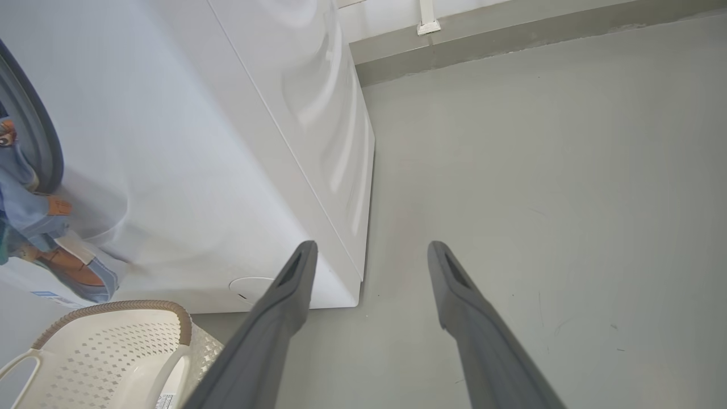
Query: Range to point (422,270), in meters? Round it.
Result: 0.42
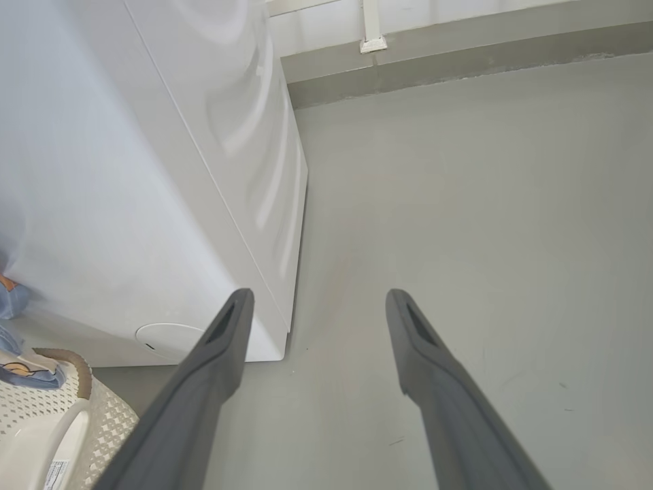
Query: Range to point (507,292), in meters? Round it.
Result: 0.43
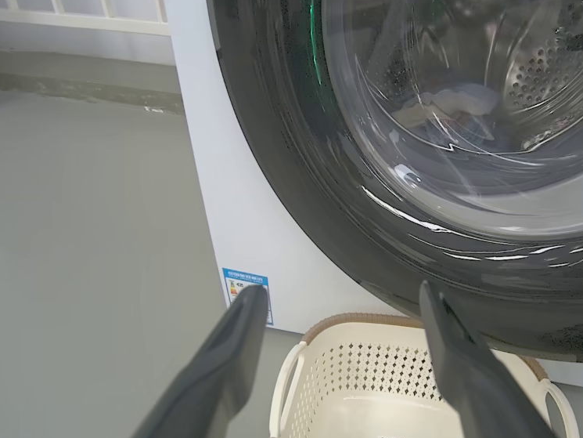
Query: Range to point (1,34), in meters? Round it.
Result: 1.27
